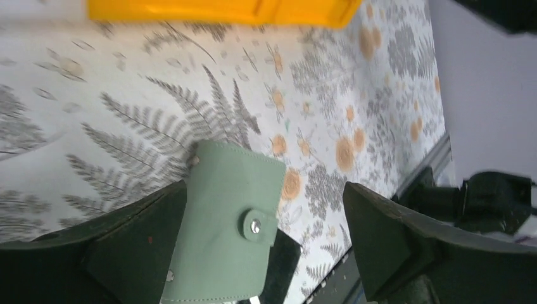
Prompt: From fingertips to the card holder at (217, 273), what's the distance? I need it in m. Roughly is fine. Answer in JSON.
Response: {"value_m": 0.08}

